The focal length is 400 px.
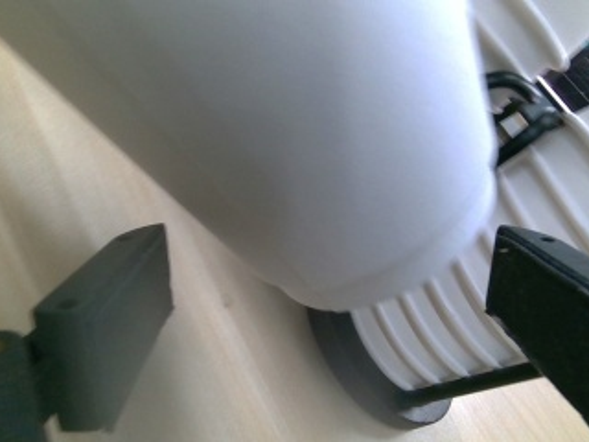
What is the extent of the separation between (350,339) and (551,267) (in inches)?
4.53

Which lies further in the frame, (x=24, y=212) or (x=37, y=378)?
(x=24, y=212)

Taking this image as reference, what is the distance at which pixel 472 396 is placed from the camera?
259 millimetres

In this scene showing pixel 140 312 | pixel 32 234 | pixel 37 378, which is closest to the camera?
pixel 37 378

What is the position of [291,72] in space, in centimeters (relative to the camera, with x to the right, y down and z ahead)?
(0.0, -2.4, 6.4)

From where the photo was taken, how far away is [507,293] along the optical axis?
8.9cm

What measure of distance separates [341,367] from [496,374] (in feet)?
0.204

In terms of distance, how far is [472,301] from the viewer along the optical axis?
0.502 feet

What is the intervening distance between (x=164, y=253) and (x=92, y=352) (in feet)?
0.116

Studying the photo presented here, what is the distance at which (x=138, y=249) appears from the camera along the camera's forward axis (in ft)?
0.284

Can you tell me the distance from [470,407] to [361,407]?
4.46 inches

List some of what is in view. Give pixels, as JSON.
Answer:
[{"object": "cup", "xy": [291, 139]}]

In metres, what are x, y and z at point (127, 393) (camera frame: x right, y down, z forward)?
(-0.032, 0.034, 0.077)

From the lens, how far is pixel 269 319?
17.4 cm

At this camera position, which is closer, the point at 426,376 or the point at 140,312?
the point at 140,312

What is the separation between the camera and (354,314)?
18.4 cm

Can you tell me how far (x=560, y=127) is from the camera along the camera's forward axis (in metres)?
0.149

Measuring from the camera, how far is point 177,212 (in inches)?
6.78
